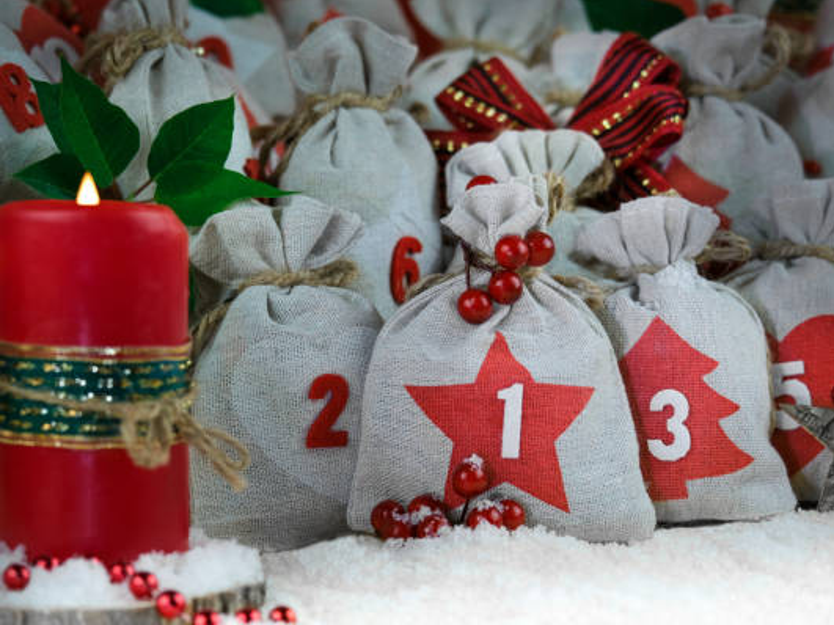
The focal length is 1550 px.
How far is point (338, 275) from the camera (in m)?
0.599
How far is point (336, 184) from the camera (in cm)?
63.1
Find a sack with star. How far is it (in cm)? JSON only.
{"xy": [503, 388], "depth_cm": 55.4}
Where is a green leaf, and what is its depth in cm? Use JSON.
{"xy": [206, 190], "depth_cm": 53.2}
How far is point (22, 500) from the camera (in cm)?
45.4
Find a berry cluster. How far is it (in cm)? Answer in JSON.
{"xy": [437, 512], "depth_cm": 54.4}
